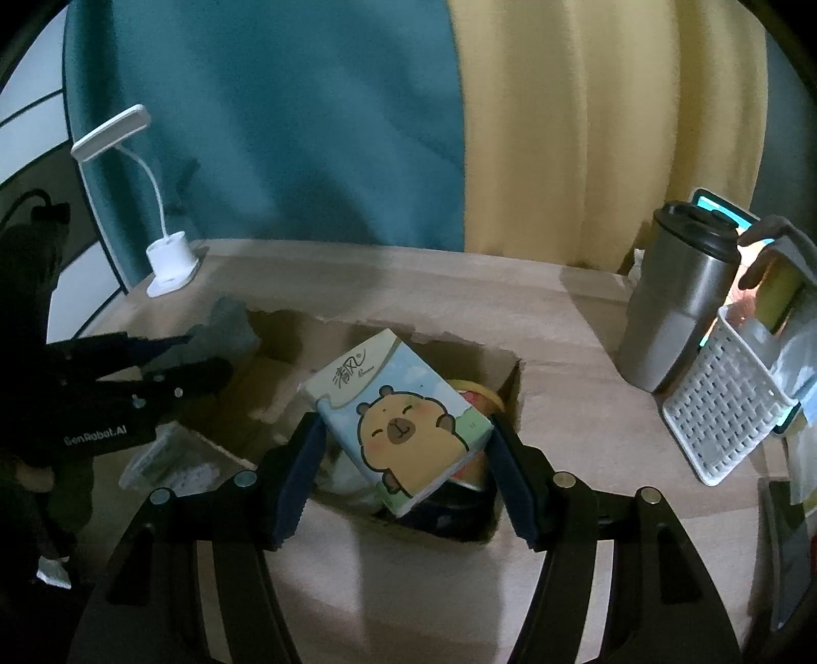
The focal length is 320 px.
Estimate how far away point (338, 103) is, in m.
0.32
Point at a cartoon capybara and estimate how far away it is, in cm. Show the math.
Position in the image: (409, 441)
Edges: (367, 466), (443, 404)
Apparent span = sqrt((443 - 367)**2 + (466 - 404)**2) = 98 px
True span ~ 3.4 cm
Depth = focal length * true span / apparent span = 320 * 3.4 / 98 = 11.1 cm
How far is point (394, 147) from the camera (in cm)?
35.8
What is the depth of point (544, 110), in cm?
25.9
